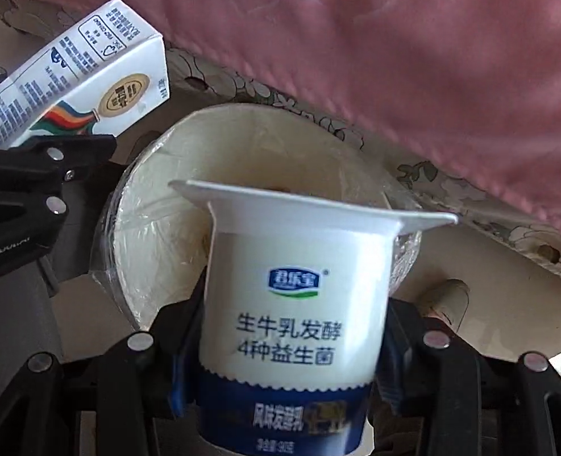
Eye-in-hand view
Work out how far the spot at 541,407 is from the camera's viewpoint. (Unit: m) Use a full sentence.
The z-distance from the camera to the spot at 541,407 is 0.052 metres.
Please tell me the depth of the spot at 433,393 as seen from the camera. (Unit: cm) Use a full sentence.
The spot at 433,393 lies at roughly 6.5 centimetres from the camera.
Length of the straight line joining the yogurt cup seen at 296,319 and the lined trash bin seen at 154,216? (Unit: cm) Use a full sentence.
A straight line from the yogurt cup seen at 296,319 to the lined trash bin seen at 154,216 would be 30.4 centimetres long.
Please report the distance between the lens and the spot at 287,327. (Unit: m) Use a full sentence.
The distance from the camera to the spot at 287,327 is 0.074 metres.
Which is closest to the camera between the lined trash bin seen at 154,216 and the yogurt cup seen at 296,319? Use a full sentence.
From the camera's viewpoint, the closer of the lined trash bin seen at 154,216 and the yogurt cup seen at 296,319 is the yogurt cup.
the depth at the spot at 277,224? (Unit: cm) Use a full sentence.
The depth of the spot at 277,224 is 7.5 centimetres.
